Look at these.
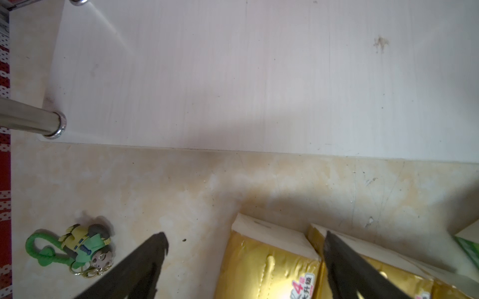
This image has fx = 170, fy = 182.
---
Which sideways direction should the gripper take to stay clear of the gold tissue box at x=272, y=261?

Left

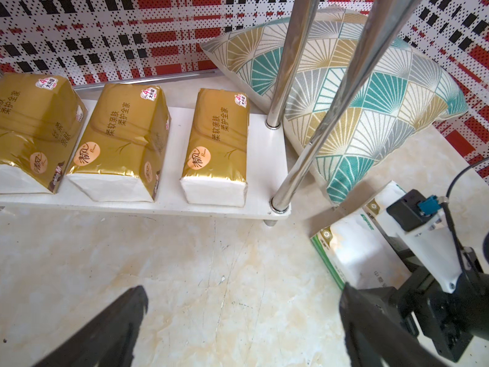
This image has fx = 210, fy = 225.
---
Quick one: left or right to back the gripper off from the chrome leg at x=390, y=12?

Left

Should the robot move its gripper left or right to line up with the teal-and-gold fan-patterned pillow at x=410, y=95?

Right

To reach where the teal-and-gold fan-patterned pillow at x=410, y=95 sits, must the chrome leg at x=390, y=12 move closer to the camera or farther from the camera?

Farther

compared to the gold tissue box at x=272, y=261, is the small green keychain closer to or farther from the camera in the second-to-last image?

Farther

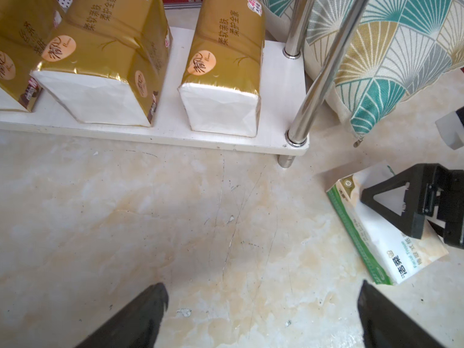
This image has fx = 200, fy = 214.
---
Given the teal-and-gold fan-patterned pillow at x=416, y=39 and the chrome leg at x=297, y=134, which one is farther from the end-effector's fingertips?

The teal-and-gold fan-patterned pillow

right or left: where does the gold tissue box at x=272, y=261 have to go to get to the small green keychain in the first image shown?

Left

